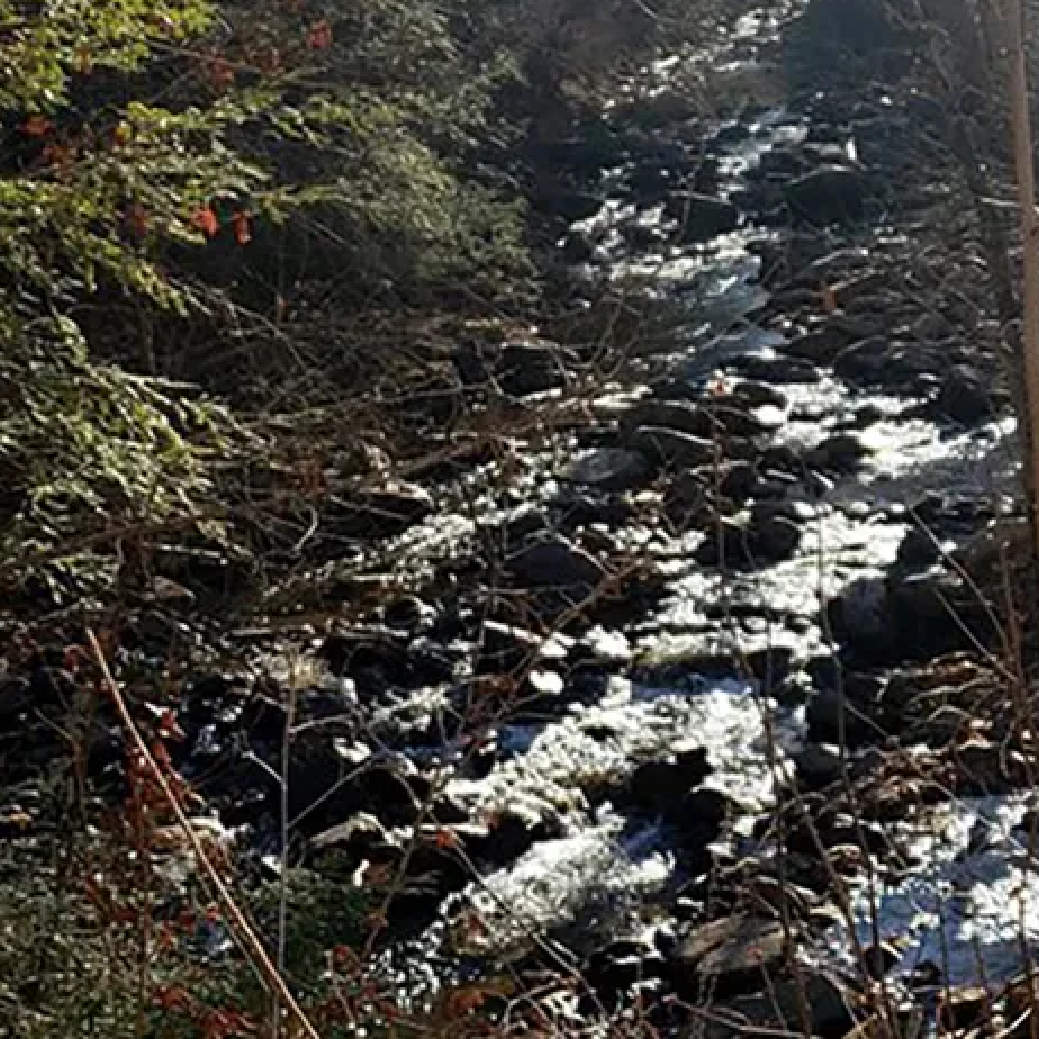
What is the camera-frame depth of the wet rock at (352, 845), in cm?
818.8
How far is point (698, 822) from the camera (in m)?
8.672
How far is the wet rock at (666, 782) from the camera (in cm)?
887.5
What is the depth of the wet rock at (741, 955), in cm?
710.9
